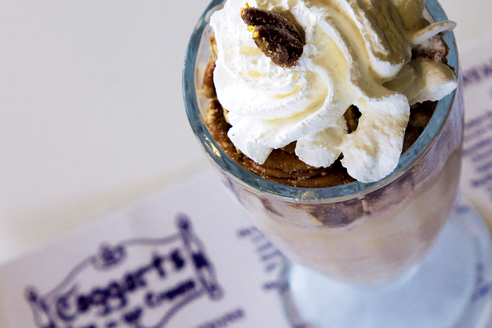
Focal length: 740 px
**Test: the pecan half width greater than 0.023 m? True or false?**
false

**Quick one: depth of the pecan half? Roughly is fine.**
approx. 0.23 m

